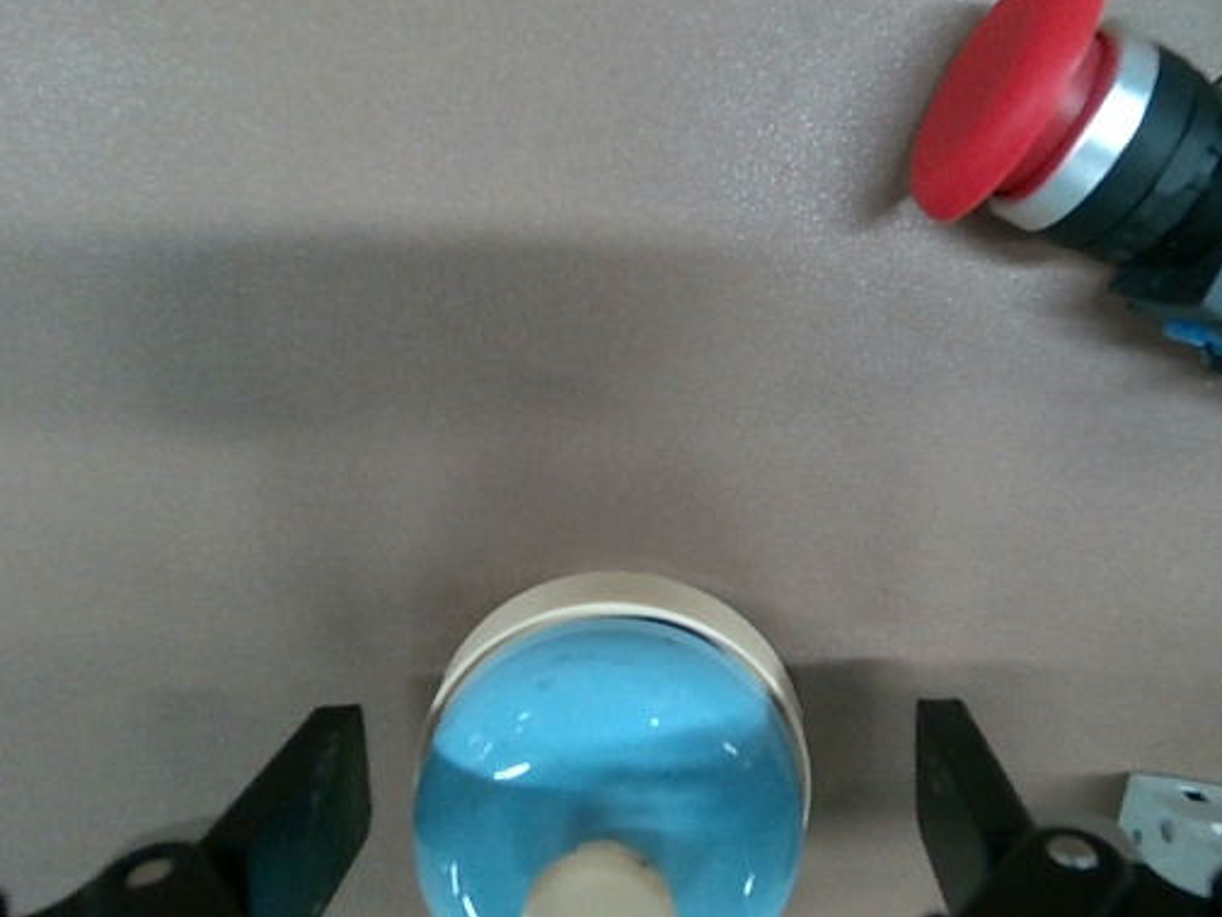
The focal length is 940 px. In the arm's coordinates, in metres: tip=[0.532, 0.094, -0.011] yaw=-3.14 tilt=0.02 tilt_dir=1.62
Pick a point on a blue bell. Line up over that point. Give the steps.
Blue bell: at (611, 792)
Spot straight below the gripper: (640, 719)
Gap right in the picture ~ -0.002 m
Gap up in the picture ~ 0.010 m (measured in the arm's xy plane; from this camera angle, the point appears below the landing spot)
Picture right, in the arm's axes = (cos(yaw), sin(yaw)) = (cos(-3.14), sin(-3.14)) = (-1.000, -0.002)
Picture up, in the arm's axes = (-sin(yaw), cos(yaw)) = (0.002, -1.000)
Move = gap right * picture right + gap up * picture up = -0.002 * (-1.000, -0.002) + 0.010 * (0.002, -1.000) = (0.002, -0.010) m
Goal = tip + move = (0.532, 0.094) + (0.002, -0.010) = (0.534, 0.084) m
Distance to move = sqrt(0.002**2 + (-0.010)**2) = 0.010 m
Already lined up (within 0.02 m)? 0.010 < 0.02, so yes
